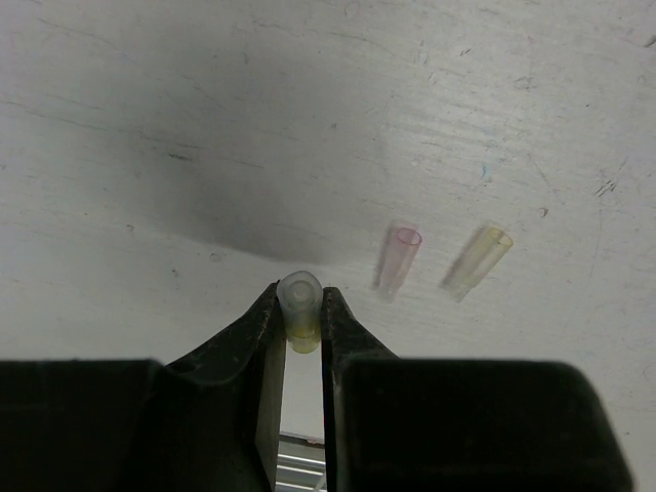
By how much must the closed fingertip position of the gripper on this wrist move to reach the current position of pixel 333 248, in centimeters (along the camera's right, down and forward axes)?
(1.1, -1.7, 0.8)

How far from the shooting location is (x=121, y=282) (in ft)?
0.58

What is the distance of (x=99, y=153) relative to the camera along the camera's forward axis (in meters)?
0.14

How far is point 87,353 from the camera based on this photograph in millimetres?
214

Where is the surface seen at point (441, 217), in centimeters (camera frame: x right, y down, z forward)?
(4.4, -1.2, 14.6)

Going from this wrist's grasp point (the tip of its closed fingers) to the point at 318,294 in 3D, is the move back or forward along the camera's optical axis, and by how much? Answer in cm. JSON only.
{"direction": "back", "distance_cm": 3.6}

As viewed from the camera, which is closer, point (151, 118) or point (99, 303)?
point (151, 118)

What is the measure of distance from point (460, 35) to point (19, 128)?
0.472ft

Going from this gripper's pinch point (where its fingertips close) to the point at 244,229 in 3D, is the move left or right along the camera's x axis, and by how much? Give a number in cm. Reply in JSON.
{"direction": "left", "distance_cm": 2.4}

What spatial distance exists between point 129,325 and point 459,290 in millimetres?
156

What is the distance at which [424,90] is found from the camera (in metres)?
0.12

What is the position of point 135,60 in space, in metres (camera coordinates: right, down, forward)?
(-0.055, -0.056, 0.119)

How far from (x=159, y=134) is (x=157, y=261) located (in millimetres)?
58

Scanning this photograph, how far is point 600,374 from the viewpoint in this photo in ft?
0.64

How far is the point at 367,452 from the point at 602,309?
0.18m

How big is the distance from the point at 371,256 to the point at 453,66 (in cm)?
7.3

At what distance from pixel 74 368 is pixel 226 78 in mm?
106

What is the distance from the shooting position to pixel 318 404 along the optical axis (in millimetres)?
230

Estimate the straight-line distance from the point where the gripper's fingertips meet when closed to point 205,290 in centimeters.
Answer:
5.3

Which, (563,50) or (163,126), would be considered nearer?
(563,50)

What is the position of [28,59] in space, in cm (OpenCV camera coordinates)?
(-8.9, -5.8, 12.1)

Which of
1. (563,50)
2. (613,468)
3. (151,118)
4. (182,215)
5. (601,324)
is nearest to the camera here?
(613,468)

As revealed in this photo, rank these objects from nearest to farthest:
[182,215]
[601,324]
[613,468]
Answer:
1. [613,468]
2. [182,215]
3. [601,324]

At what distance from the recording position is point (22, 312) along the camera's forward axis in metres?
0.20

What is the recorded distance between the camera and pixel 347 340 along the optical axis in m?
0.09

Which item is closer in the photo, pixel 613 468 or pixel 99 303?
pixel 613 468

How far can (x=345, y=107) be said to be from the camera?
0.12 metres
